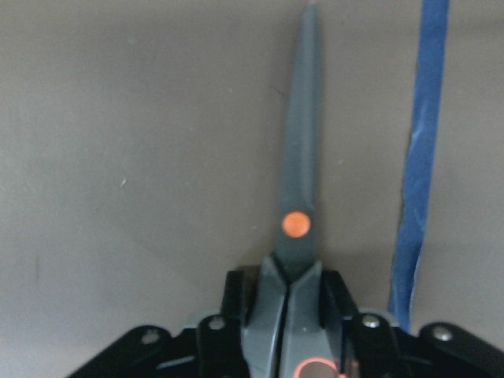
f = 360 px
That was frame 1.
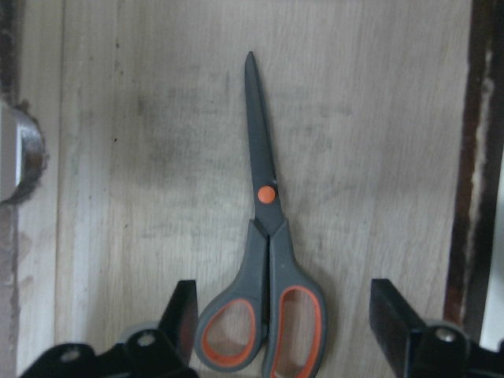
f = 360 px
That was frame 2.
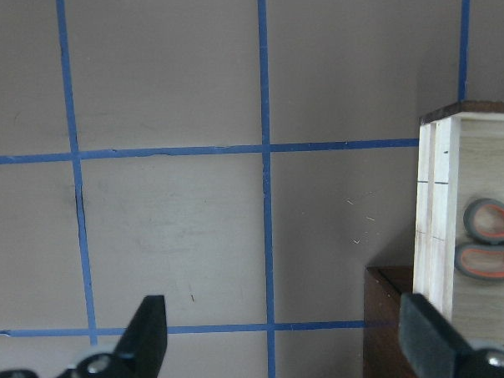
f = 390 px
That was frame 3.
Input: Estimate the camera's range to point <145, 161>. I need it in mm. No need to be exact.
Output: 489
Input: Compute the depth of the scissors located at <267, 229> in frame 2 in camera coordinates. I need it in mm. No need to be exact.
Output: 203
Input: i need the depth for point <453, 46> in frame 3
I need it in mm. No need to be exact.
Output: 469
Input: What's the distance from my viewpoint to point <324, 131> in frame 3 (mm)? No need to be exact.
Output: 482
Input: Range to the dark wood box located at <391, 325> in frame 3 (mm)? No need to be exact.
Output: 410
